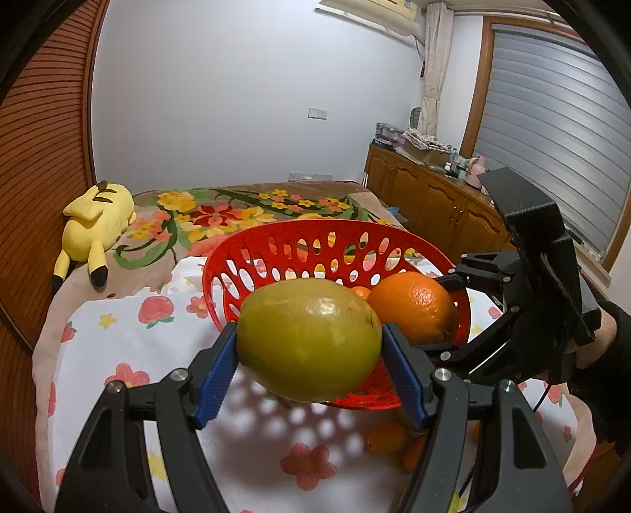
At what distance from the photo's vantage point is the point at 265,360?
93mm

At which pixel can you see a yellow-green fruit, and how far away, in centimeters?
[309, 339], 9.1 centimeters

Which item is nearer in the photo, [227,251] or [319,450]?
[319,450]

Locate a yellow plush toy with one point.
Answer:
[99, 221]

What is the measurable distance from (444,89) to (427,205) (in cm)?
121.6

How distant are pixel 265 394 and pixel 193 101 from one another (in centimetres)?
197.7

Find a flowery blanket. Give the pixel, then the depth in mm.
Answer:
(237, 209), 1066 mm

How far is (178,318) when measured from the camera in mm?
247

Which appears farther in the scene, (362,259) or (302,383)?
(362,259)

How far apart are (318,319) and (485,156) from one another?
7.063 ft

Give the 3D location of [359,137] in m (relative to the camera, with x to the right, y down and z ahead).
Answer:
(0.436, -1.177, 2.056)

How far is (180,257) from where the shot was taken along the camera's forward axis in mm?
743

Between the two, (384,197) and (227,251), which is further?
(384,197)

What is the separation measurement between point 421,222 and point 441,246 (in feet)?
0.834

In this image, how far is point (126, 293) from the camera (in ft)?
1.776

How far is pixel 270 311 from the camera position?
3.88 inches

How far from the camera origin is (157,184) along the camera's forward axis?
165.7 cm

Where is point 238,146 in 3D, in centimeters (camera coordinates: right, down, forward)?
(-61.1, -94.2, 175.1)

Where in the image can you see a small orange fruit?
[387,437]

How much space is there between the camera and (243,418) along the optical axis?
176 mm

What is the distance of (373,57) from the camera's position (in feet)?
5.087
